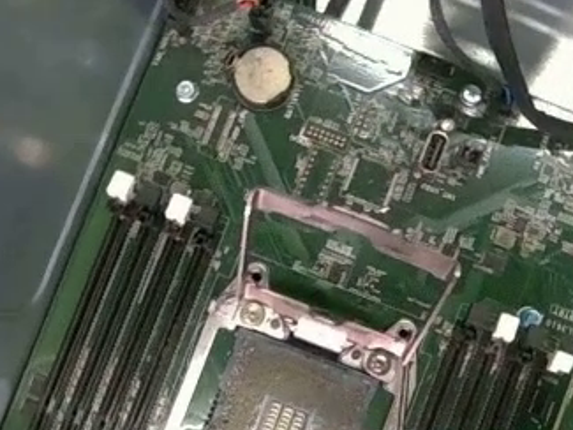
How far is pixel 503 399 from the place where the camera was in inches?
9.10

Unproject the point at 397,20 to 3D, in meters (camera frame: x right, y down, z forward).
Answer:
(0.043, -0.074, 0.268)

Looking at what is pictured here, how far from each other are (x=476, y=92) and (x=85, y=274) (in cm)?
15.3

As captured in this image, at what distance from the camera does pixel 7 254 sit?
0.716 feet

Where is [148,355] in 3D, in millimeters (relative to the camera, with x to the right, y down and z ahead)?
(-47, 49, 249)

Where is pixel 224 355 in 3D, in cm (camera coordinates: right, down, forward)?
(-2.1, 4.9, 24.5)

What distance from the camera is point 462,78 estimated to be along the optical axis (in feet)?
0.82

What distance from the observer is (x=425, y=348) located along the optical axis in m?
0.24

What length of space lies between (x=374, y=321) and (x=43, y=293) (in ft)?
0.37

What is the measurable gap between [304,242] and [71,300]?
0.08 m

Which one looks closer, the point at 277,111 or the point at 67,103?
the point at 67,103

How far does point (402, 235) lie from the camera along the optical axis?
0.803 feet

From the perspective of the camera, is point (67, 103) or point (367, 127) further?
point (367, 127)

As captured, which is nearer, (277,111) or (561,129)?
(561,129)

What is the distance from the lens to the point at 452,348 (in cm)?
23.6

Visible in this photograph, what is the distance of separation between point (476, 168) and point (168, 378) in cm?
13.2

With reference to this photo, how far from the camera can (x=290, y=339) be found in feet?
0.80

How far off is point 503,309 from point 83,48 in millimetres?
160

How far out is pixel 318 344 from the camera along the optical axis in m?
0.24

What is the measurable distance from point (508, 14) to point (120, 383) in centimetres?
19.7

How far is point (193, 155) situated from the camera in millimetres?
255
